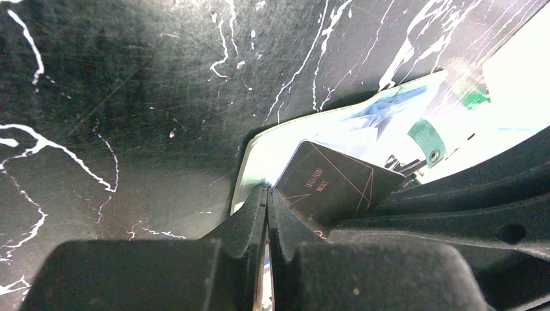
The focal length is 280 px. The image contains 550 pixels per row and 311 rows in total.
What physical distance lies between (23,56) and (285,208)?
8.7 cm

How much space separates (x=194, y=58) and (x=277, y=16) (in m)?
0.025

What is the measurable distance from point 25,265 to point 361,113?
15.4 cm

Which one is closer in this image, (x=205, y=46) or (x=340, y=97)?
(x=205, y=46)

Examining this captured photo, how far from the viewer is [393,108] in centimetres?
16.8

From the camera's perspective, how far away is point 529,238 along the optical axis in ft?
0.327

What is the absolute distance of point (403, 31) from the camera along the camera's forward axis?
0.386 feet

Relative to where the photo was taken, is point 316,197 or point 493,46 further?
point 493,46

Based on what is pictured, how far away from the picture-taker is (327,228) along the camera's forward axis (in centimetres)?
15.7

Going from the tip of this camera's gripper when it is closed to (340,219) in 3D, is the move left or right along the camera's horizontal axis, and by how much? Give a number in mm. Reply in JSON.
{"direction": "right", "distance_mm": 41}

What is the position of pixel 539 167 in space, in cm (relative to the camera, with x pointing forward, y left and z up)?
(11.0, -10.7, -0.4)

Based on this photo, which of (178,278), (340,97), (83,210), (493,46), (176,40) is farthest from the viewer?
(493,46)

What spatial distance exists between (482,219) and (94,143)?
14.2 cm

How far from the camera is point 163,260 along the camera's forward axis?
0.105ft

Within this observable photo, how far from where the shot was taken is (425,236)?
125 millimetres

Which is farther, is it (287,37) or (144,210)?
(144,210)

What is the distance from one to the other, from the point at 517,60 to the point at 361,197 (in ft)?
0.703

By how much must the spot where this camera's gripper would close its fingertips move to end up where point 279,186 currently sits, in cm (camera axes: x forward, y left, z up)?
(-0.1, -0.8, 0.3)

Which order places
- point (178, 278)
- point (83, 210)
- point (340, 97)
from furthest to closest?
1. point (340, 97)
2. point (83, 210)
3. point (178, 278)

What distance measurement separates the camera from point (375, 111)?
0.159 meters

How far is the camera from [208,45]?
6.9 centimetres

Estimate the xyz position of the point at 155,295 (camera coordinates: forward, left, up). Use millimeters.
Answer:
(30, 12, -15)

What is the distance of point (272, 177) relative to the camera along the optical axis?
0.478ft

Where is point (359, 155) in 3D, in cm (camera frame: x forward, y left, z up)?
(19.4, -6.2, 0.2)

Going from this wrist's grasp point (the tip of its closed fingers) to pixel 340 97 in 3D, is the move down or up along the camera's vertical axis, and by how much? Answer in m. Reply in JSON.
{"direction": "up", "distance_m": 0.046}

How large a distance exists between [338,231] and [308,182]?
0.112 feet

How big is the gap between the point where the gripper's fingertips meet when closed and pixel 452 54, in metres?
0.144
